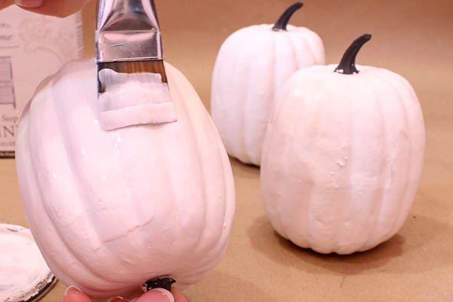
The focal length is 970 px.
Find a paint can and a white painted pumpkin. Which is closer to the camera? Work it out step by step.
Paint can: pixel (4, 71), depth: about 76.3 cm
White painted pumpkin: pixel (121, 188), depth: about 43.0 cm
Comparison: 43.0 < 76.3
Closer: white painted pumpkin
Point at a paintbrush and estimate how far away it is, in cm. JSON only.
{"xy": [127, 34], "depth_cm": 43.8}
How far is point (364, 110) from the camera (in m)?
0.577
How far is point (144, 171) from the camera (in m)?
0.431
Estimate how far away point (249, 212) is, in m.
0.686
